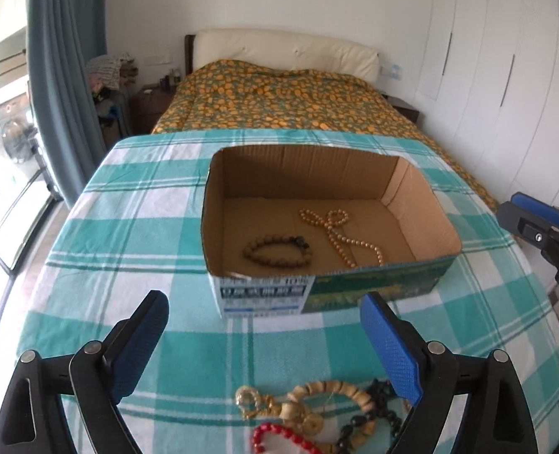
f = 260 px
1. Straight-line distance, point (348, 15) to point (183, 16)? Measure in metres. No need to be exact. Just the number.
1.5
2. Is point (262, 1) at a shallower depth than point (334, 158)? Write 1 for yes and 0 for no.
0
3. Which is closest to the camera between point (348, 15) and point (300, 375)?
point (300, 375)
4. Roughly how far is point (334, 158) from point (262, 1) in the actual scene? Measure in metres. No need to be exact. Just the number.
2.2
5. From where this photo was taken, how far away is point (234, 19)? Measure in metres. No need to be exact. Just the number.
1.6
6. How far does point (270, 35) lie from the point of view of this shot? Measure in metres. No need to be exact. Just the number.
1.7
7. What's the distance between point (300, 375) and point (270, 35)? Measure in metres. No need to be exact. Just the number.
2.3
8. i need the depth for point (183, 16)
Measure in metres. No need to be exact. Just the number.
1.5
